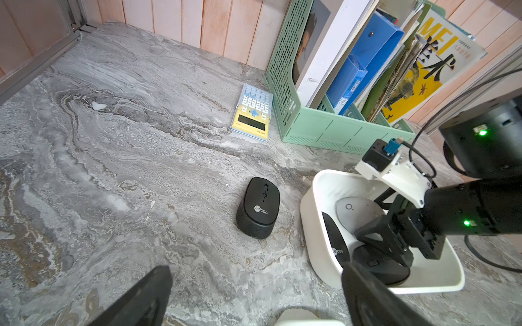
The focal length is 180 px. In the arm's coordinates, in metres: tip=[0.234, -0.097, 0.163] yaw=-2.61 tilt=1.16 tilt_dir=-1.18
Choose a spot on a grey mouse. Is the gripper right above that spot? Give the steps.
Grey mouse: at (356, 209)
Going straight down, the gripper lands at: (215, 298)
Error right in the image: about 0.216 m
Error up in the image: about 0.119 m
Image right, in the arm's axes = (cos(yaw), sin(yaw)) = (cos(-2.61), sin(-2.61)) = (-0.862, -0.507)
Image up, in the arm's axes = (-sin(yaw), cos(yaw)) = (0.507, -0.862)
Move = error right * image right + error up * image up = 0.216 * (-0.862, -0.507) + 0.119 * (0.507, -0.862) = (-0.126, -0.212) m
New position = tip + move = (0.234, -0.097) + (-0.126, -0.212) = (0.108, -0.309) m
Distance to move = sqrt((-0.126)^2 + (-0.212)^2) = 0.247 m
Lined up (within 0.02 m)? 0.247 >= 0.02, so no
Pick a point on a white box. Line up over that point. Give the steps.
White box: at (435, 275)
Going straight down, the gripper lands at: (215, 298)
Error right in the image: about 0.326 m
Error up in the image: about 0.031 m
Image right, in the arm's axes = (cos(yaw), sin(yaw)) = (cos(-2.61), sin(-2.61)) = (-0.862, -0.507)
Image up, in the arm's axes = (-sin(yaw), cos(yaw)) = (0.507, -0.862)
Move = error right * image right + error up * image up = 0.326 * (-0.862, -0.507) + 0.031 * (0.507, -0.862) = (-0.265, -0.192) m
New position = tip + move = (0.234, -0.097) + (-0.265, -0.192) = (-0.031, -0.289) m
Distance to move = sqrt((-0.265)^2 + (-0.192)^2) = 0.327 m
Lined up already (within 0.02 m)? 0.327 >= 0.02, so no
